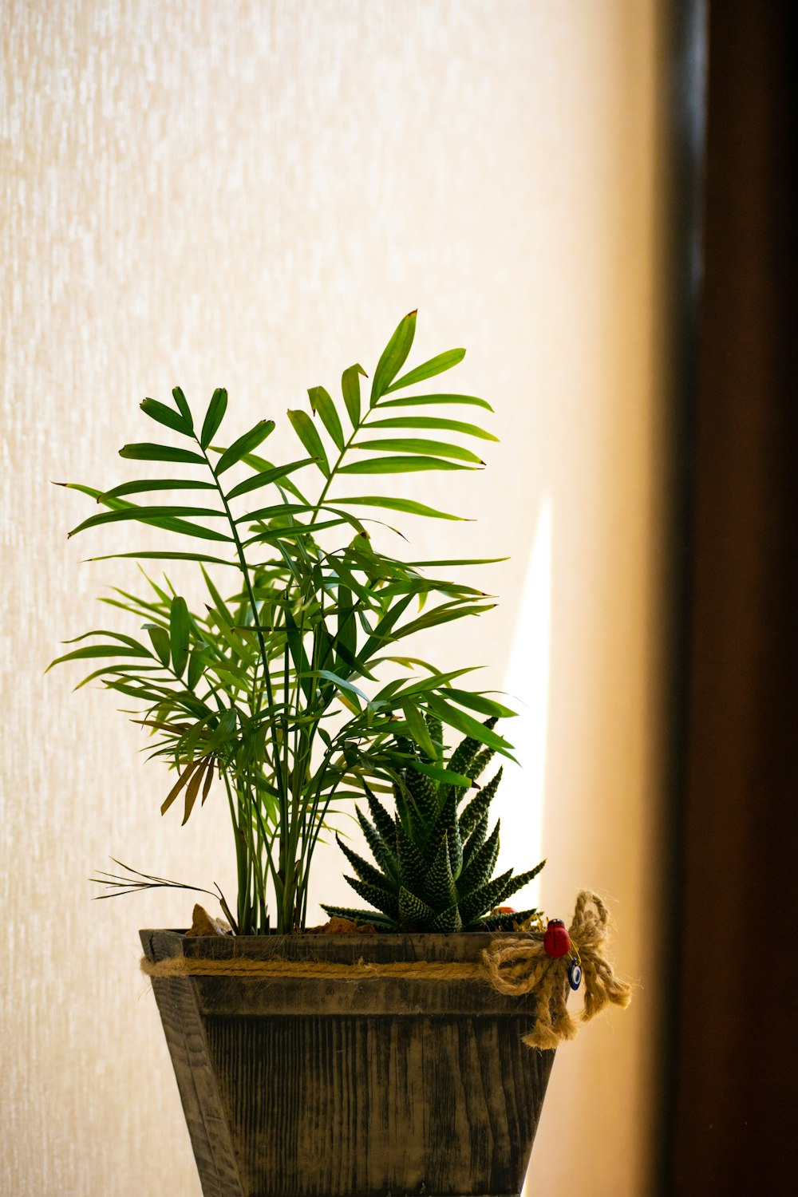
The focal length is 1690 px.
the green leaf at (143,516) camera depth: 54.0 cm
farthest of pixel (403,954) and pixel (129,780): Pixel (129,780)
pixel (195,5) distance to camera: 76.5 cm
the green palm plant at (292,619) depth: 54.6 cm
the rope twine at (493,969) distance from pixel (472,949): 1.0 cm
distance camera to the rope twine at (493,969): 52.0 cm
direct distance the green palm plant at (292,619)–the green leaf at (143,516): 5.8 cm
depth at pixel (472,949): 52.5 cm
